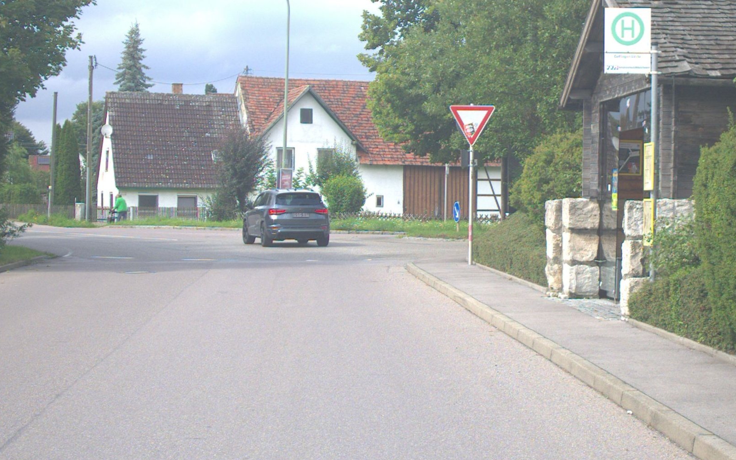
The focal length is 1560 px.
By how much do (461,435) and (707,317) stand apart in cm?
441

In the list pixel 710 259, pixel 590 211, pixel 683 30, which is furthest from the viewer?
pixel 590 211

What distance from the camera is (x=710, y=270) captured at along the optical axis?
567 inches

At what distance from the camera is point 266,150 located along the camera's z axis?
68.3m

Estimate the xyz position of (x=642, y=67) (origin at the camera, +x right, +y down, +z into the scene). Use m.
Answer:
(2.73, -1.61, 15.47)

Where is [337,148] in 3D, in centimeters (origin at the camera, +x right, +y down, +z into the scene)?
(-145, -378, 7305)

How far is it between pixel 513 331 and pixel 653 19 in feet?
12.5

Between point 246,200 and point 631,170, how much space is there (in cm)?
4956

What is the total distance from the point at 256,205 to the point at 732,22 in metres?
52.7

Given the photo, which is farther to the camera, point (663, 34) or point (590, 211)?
point (590, 211)

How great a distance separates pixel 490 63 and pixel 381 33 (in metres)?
17.0

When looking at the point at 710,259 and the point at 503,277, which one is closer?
the point at 710,259

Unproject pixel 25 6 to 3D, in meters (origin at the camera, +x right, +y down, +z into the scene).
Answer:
(-6.78, -4.38, 30.73)

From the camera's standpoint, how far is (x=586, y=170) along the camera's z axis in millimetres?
22754

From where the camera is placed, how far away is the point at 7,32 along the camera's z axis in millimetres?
30525

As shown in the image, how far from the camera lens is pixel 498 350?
15066 mm

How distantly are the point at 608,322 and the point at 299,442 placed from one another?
25.0 feet

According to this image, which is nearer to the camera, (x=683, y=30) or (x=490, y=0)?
(x=683, y=30)

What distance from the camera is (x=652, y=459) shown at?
899 centimetres

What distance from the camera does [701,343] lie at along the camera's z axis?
1373cm

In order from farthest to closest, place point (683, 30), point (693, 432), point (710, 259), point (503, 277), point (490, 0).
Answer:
point (490, 0) > point (503, 277) > point (683, 30) > point (710, 259) > point (693, 432)

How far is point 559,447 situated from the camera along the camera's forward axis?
30.8 feet

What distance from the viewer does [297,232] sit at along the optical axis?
41151mm
